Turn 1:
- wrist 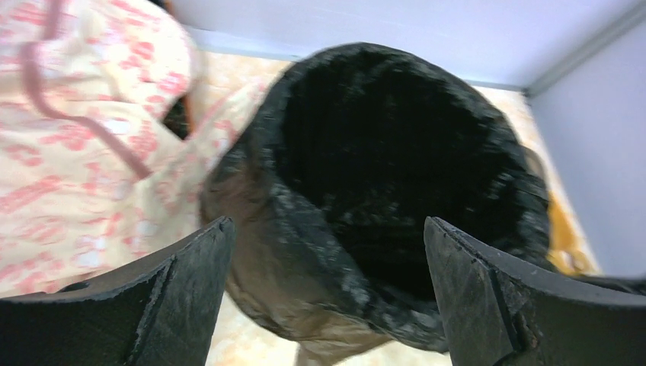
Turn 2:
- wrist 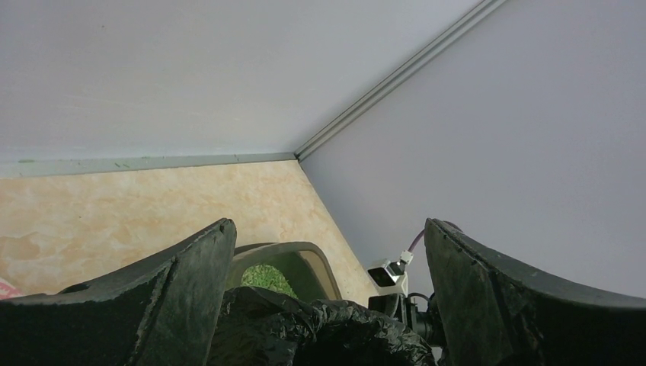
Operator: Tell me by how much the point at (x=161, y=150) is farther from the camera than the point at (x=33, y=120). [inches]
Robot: 7.5in
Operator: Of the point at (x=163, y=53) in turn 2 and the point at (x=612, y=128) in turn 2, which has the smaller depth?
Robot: the point at (x=163, y=53) in turn 2
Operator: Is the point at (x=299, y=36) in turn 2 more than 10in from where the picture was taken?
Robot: yes
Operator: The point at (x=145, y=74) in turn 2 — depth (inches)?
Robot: 15.3in
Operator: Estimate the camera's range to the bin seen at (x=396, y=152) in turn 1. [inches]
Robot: 15.5in
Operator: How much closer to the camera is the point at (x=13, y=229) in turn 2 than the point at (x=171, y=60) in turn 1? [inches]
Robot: 5.2in
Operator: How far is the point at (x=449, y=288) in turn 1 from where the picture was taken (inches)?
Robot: 4.7in
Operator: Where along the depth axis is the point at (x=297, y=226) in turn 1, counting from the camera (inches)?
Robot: 7.9in
